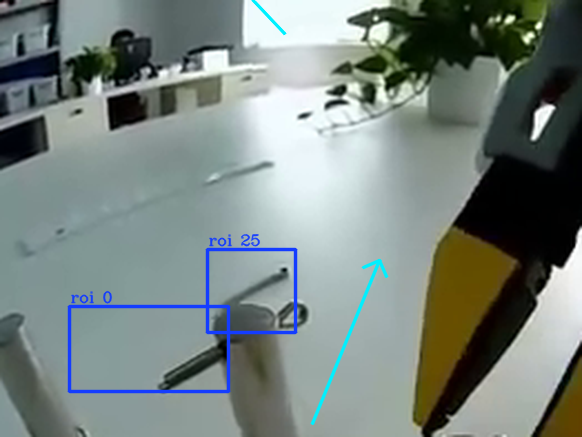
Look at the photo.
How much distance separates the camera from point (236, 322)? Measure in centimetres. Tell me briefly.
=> Looking through the camera, point (236, 322) is about 13.3 cm away.
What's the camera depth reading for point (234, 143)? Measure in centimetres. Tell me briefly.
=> The range from the camera to point (234, 143) is 68.4 cm.
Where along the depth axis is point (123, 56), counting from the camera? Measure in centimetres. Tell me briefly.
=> Point (123, 56) is at a depth of 339.5 cm.
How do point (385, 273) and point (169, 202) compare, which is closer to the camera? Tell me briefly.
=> Measured from the camera, the closer of point (385, 273) and point (169, 202) is point (385, 273).
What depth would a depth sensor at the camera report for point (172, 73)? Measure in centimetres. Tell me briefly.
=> From the viewpoint of this photo, point (172, 73) is 348.3 cm away.
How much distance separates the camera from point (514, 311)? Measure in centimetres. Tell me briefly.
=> Along the camera's viewing axis, point (514, 311) is 10.2 cm out.
